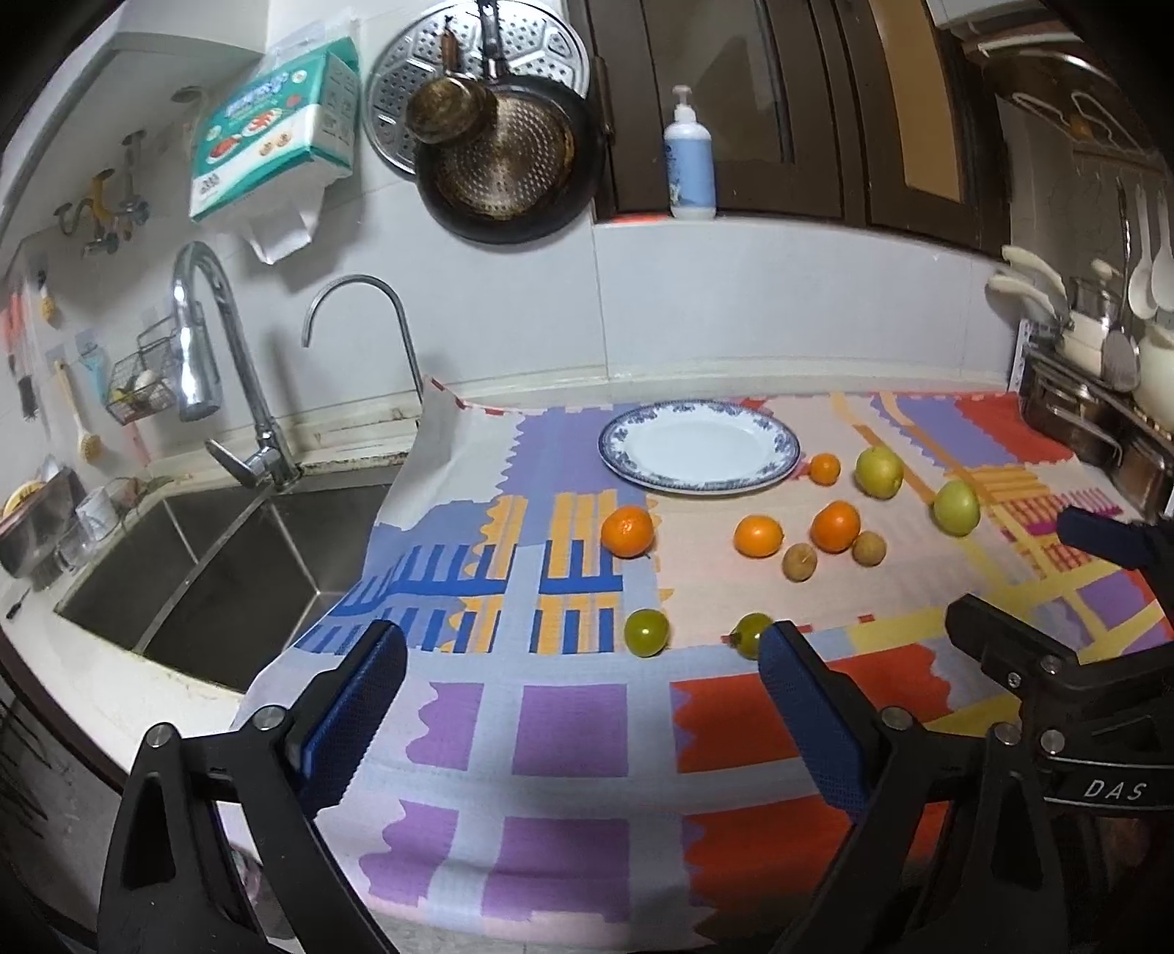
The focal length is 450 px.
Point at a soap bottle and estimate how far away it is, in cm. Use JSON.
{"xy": [687, 140], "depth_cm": 40.1}
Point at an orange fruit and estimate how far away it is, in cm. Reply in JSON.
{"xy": [837, 525], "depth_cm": 29.9}
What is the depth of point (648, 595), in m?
0.309
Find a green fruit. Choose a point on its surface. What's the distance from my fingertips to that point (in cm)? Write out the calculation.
Where the fingertips would meet: pixel (580, 616), depth ≈ 13.1 cm
Green fruit: pixel (646, 630), depth ≈ 25.7 cm
Ahead = object depth - fingertip depth = 25.7 - 13.1 = 12.6 cm
Right of the fingertips ≈ 3.8 cm
Down from the fingertips ≈ 4.3 cm
Straight-line distance = √(ahead² + right² + down²) = √(12.6² + 3.8² + 4.3²) = 13.8 cm
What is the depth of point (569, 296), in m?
0.520
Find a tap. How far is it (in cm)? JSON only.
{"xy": [202, 395], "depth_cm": 30.8}
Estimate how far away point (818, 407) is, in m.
0.530
